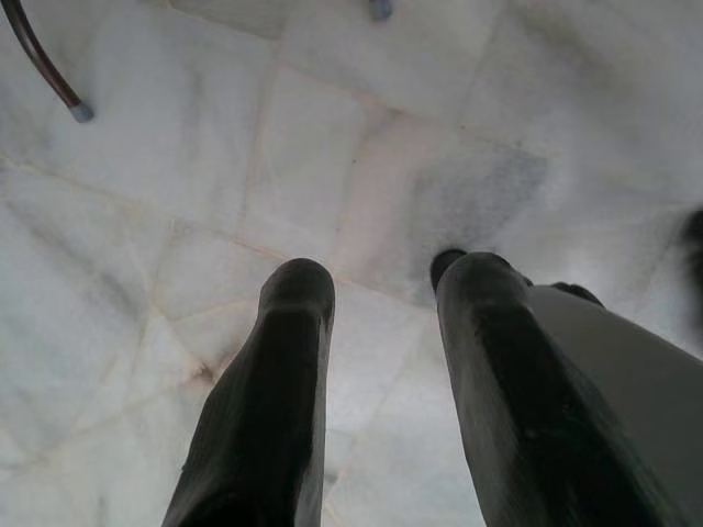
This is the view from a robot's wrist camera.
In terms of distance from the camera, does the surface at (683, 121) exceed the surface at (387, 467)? No
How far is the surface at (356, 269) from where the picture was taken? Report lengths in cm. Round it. 61 cm
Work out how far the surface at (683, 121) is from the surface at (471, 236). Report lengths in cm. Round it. 29 cm
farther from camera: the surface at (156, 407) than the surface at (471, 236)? Yes
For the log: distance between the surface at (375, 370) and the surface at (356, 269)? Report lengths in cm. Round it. 14 cm
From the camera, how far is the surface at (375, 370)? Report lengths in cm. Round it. 62 cm
